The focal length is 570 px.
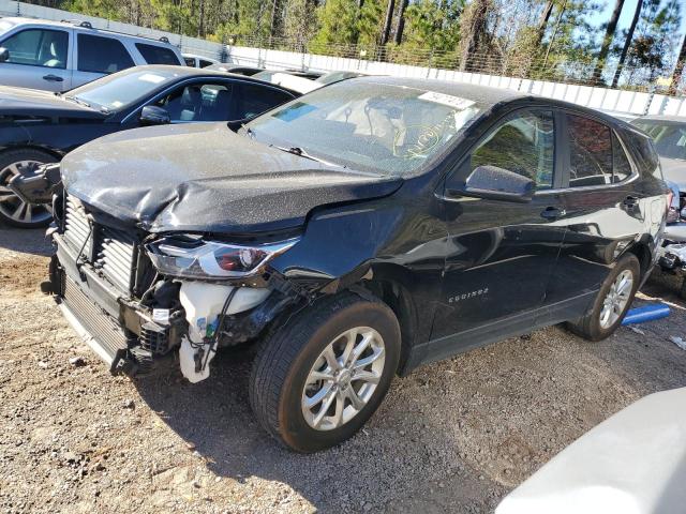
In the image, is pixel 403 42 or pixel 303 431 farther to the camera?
pixel 403 42

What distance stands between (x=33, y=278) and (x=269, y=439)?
2.44 m

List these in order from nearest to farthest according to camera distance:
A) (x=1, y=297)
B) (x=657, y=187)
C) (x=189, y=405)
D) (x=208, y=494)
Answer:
(x=208, y=494) → (x=189, y=405) → (x=1, y=297) → (x=657, y=187)

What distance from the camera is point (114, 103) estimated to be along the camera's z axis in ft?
18.4

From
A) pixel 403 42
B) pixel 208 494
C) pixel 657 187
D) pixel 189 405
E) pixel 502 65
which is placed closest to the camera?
pixel 208 494

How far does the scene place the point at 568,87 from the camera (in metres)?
18.8

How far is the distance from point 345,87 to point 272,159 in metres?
1.25

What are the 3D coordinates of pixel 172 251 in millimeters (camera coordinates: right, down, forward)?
(-707, -24, 2350)

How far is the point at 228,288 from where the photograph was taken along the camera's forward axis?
7.76 ft

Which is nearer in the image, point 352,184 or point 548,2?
point 352,184

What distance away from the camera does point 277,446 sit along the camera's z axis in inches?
113

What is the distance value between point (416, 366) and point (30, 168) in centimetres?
371

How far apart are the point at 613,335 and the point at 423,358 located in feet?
9.27

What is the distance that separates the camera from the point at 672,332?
5426 mm

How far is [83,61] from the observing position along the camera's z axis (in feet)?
26.8

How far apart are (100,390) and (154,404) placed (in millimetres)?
311

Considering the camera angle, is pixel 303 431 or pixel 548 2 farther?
pixel 548 2

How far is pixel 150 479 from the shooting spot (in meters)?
2.54

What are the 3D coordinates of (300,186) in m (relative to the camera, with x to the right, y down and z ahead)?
(-0.19, -0.32, 2.61)

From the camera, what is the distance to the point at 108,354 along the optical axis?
259 cm

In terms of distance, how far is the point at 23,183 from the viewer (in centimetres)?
335

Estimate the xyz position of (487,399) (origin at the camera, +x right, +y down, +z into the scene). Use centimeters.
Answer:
(93, 92, 365)

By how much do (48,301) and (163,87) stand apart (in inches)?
107
